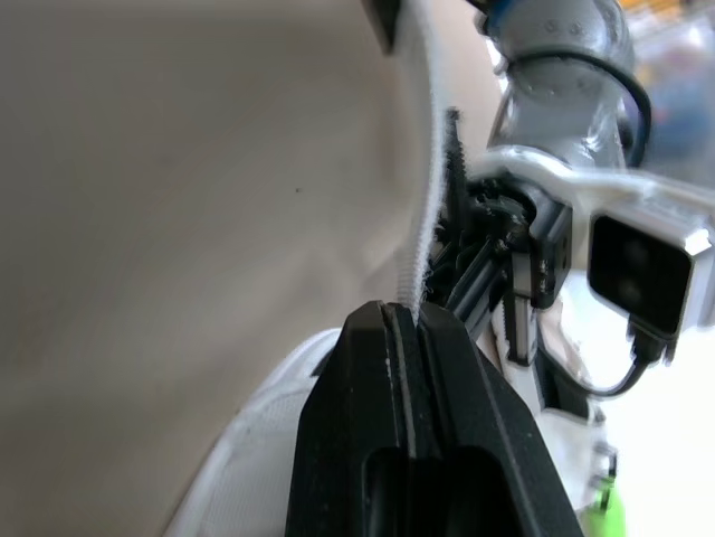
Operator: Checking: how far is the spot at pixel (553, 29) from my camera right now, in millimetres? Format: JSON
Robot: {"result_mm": 209}
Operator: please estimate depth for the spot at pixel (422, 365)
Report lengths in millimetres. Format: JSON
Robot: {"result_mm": 68}
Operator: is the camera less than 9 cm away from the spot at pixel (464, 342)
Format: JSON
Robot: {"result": true}
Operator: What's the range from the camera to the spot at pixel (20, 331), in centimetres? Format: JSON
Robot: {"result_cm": 8.1}
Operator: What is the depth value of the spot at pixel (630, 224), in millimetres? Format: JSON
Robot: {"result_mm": 141}
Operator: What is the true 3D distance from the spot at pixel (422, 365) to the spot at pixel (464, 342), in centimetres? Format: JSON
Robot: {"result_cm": 0.9}
